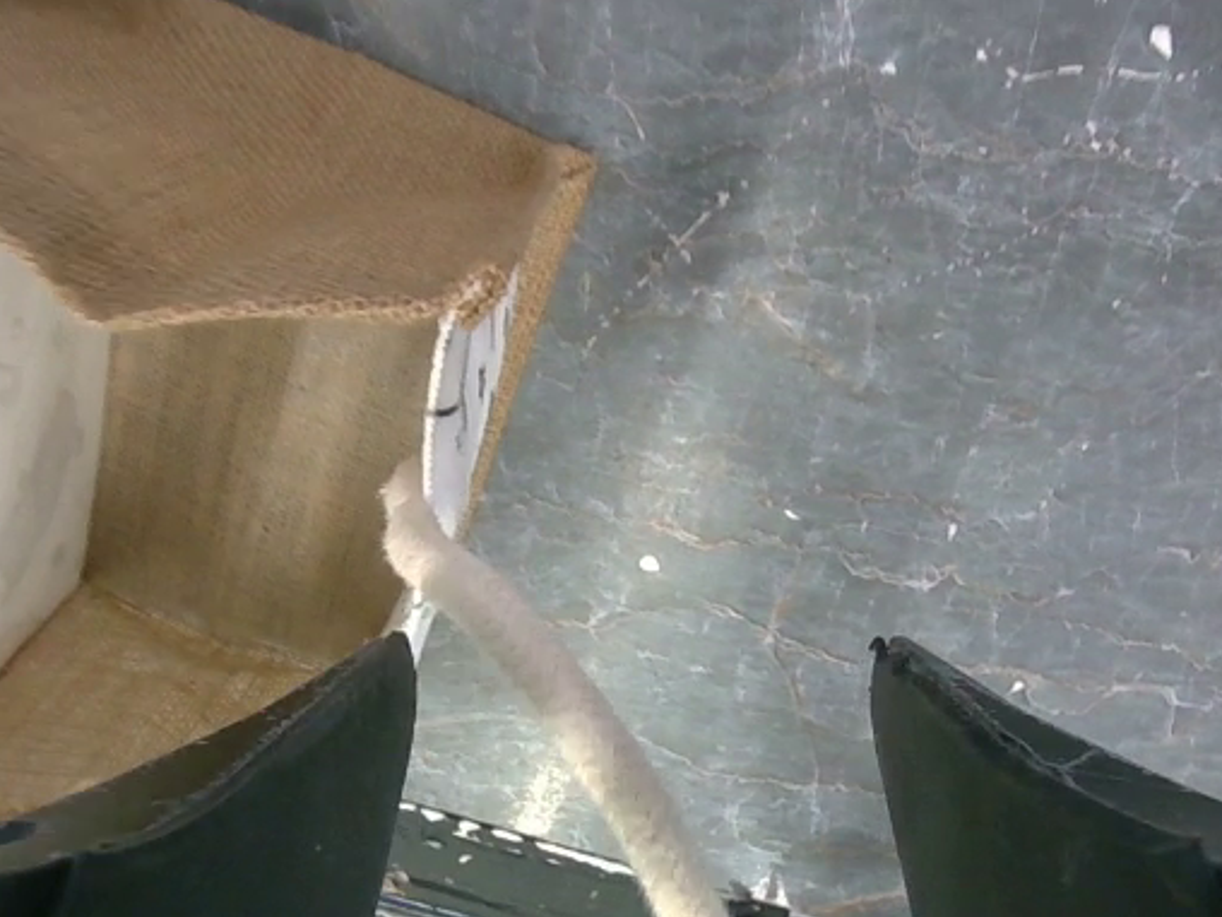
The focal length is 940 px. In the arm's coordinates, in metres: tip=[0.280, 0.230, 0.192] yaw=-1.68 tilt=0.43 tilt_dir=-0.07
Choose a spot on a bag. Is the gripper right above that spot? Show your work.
Bag: pixel (215, 270)
Going straight down, the gripper lands at: (639, 670)
Error right in the picture ≈ -0.075 m
Error up in the picture ≈ 0.054 m
Picture right, in the arm's axes = (cos(yaw), sin(yaw)) = (cos(-1.68), sin(-1.68)) = (-0.109, -0.994)
Picture up, in the arm's axes = (-sin(yaw), cos(yaw)) = (0.994, -0.109)
Move = error right × picture right + error up × picture up = -0.075 × (-0.109, -0.994) + 0.054 × (0.994, -0.109) = (0.062, 0.069) m
Target = tip + move = (0.280, 0.230) + (0.062, 0.069) = (0.342, 0.299) m
Length of the move = √(0.062² + 0.069²) = 0.093 m
Lined up (within 0.02 m)? 0.093 ≥ 0.02, so no
